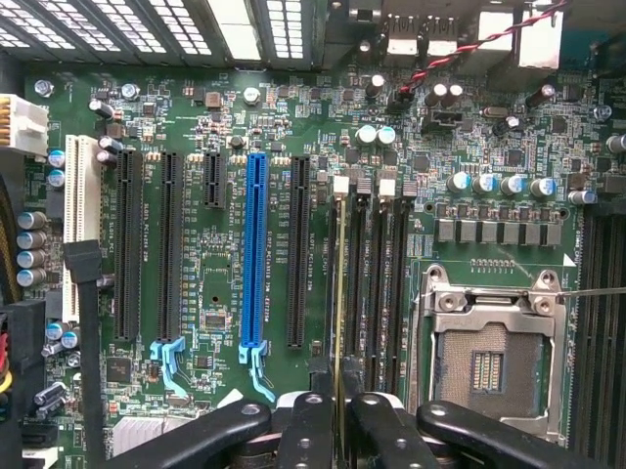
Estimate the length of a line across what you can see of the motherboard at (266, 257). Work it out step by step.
Real size ≈ 26.7 cm
Edge pixels: (42, 259), (580, 256)
Size in the image = sqrt((580 - 42)^2 + (259 - 256)^2) = 538 px
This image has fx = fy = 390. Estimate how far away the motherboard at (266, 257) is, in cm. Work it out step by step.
Distance = focal length * real size / size in the image = 390 * 26.7 / 538 = 19.4 cm
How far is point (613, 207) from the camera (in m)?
0.171
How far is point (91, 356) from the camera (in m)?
0.180
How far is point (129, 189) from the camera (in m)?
0.180
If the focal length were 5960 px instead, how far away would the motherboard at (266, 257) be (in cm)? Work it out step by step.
Distance = focal length * real size / size in the image = 5960 * 26.7 / 538 = 295.8 cm
